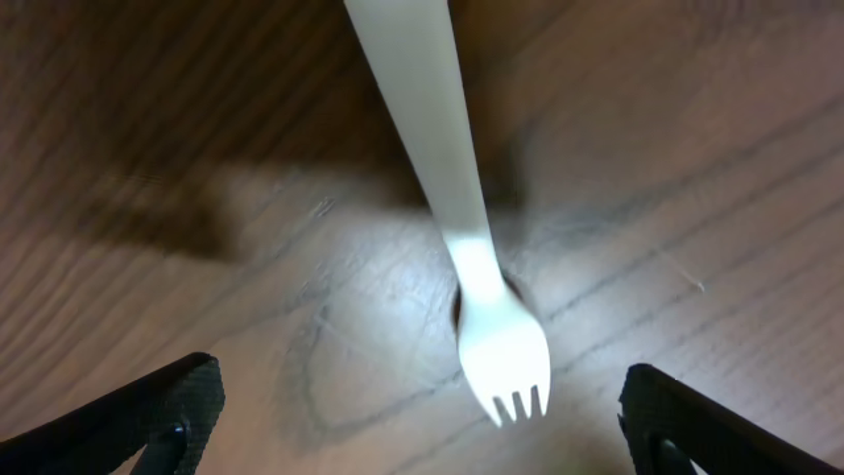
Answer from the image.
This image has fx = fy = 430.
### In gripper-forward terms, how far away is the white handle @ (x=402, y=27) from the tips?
~39 mm

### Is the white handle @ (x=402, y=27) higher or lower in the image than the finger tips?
higher

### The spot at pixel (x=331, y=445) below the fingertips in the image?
yes

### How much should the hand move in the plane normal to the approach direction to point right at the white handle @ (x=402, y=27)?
left: 4 mm / up: 74 mm

